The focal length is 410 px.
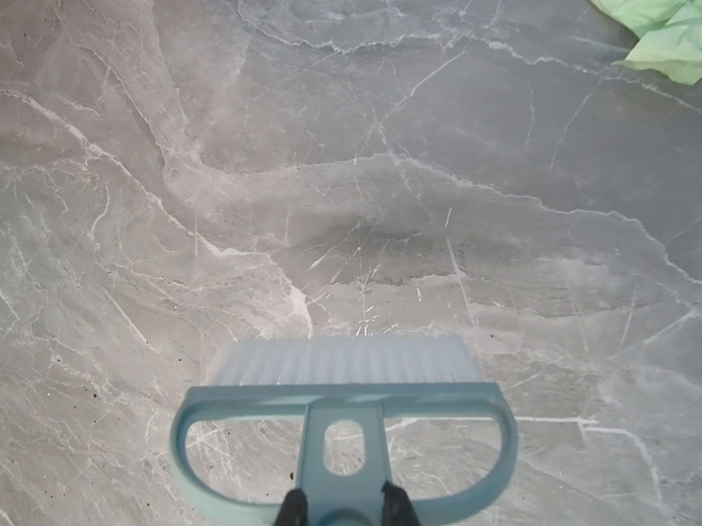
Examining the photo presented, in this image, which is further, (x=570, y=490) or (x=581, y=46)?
(x=581, y=46)

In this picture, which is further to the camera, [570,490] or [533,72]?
[533,72]

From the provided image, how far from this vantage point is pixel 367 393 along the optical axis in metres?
0.112

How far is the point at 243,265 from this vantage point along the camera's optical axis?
0.277 meters

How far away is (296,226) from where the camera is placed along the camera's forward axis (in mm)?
274

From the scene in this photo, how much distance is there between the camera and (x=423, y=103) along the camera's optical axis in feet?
0.890

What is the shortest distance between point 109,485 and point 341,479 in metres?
0.254

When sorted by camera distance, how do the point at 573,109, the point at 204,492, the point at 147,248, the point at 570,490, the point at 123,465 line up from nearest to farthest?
the point at 204,492 < the point at 570,490 < the point at 573,109 < the point at 123,465 < the point at 147,248

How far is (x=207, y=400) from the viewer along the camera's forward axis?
4.43 inches

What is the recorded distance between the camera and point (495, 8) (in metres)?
0.273

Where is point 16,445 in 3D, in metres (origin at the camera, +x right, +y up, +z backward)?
(-0.242, -0.124, -0.291)

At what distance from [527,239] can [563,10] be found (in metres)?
0.140

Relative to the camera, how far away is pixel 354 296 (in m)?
0.255

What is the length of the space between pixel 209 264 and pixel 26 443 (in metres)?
0.181

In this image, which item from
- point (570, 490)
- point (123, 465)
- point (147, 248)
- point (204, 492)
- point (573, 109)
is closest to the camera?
point (204, 492)

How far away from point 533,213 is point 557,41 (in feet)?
0.342

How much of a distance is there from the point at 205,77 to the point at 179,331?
0.595ft

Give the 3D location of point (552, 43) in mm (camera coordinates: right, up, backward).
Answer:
(124, 126, -259)

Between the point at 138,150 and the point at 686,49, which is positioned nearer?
the point at 686,49

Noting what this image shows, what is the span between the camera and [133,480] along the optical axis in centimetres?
26.4

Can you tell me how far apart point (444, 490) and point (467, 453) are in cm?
2.2

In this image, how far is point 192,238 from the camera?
29.1cm

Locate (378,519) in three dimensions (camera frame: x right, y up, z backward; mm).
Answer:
(5, -47, -80)
